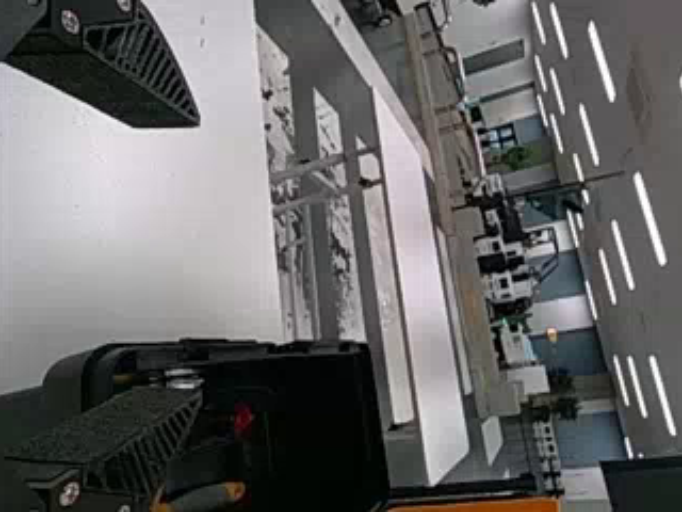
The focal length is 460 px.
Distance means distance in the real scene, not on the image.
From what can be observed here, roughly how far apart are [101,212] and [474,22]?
821.5 centimetres

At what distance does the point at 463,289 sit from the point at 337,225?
419.4cm

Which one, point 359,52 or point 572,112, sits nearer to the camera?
point 359,52

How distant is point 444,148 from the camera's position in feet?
22.32

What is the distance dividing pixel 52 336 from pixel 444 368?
1.36m

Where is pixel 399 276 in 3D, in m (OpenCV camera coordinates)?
(0.167, 0.057, 1.305)

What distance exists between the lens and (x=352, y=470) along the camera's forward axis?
516 millimetres

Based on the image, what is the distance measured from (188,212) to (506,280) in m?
8.58

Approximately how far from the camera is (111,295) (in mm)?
417

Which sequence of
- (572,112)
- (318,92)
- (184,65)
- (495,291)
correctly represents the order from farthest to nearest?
(495,291) → (572,112) → (318,92) → (184,65)

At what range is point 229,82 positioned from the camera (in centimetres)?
67.3

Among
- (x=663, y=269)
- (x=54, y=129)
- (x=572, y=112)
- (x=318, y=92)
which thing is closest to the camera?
(x=54, y=129)

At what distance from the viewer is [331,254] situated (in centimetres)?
272.3

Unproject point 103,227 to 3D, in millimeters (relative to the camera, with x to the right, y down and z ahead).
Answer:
(-211, -26, 425)

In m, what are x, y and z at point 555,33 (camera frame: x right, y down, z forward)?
(3.349, -3.487, 6.980)

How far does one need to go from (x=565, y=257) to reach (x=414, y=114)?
15.851 ft

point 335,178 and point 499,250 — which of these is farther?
point 499,250

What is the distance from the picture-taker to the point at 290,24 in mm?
2871

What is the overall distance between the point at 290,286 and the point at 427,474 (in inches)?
46.66

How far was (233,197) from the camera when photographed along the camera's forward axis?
62.2cm

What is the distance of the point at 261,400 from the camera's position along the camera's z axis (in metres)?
0.53

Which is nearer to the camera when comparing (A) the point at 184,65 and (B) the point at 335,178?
(A) the point at 184,65

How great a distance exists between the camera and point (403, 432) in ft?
4.63
